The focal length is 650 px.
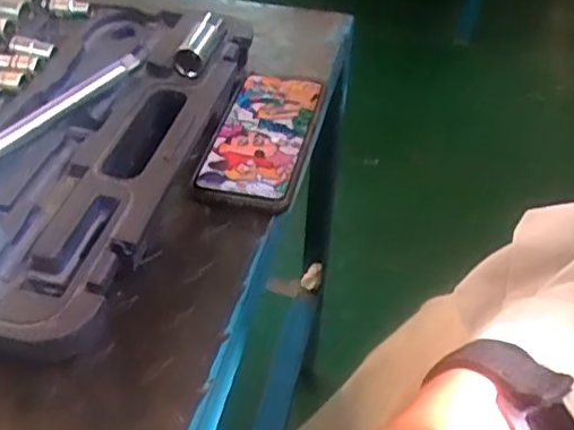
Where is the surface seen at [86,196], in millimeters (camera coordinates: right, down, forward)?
(-130, -12, 419)

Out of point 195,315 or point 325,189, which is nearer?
point 195,315

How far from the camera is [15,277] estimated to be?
392mm

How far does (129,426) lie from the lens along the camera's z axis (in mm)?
355

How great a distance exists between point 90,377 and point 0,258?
0.090 metres

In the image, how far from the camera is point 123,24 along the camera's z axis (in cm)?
58.5

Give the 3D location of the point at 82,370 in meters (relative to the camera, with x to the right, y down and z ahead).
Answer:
(-0.120, 0.091, 0.379)

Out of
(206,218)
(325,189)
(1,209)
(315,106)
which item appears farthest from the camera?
(325,189)

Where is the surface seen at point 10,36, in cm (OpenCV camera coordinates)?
(-23.5, -15.2, 54.8)

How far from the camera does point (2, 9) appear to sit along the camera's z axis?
1.851ft

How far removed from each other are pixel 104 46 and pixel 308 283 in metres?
0.497

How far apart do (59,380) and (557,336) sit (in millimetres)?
269

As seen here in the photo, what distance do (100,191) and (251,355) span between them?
0.520m

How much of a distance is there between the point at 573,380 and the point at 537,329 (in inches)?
1.13

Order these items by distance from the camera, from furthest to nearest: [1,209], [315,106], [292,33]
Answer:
[292,33], [315,106], [1,209]

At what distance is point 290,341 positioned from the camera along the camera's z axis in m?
0.940

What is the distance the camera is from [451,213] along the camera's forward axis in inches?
66.08

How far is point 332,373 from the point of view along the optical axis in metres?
1.185

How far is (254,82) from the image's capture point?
0.564m

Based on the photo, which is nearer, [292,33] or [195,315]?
[195,315]

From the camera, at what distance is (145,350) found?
0.395 m

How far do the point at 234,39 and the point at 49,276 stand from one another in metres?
0.273
